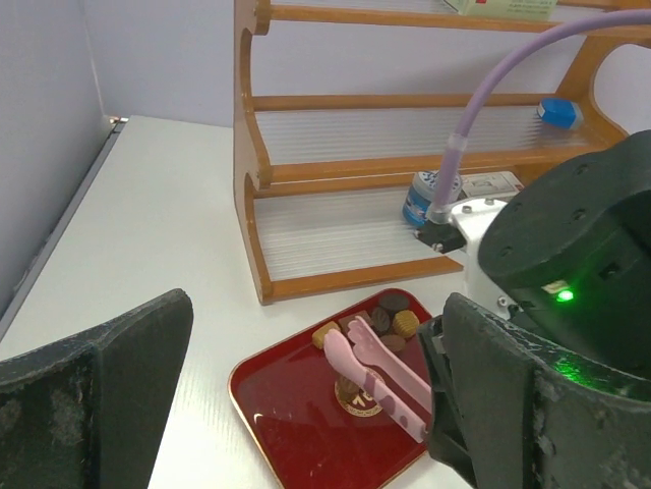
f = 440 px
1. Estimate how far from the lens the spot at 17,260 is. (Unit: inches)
20 in.
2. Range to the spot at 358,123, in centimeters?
52 cm.
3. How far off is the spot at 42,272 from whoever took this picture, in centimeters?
50 cm.
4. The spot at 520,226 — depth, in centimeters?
16 cm.
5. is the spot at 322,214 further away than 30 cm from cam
Yes.
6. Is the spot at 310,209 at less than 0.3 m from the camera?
No.
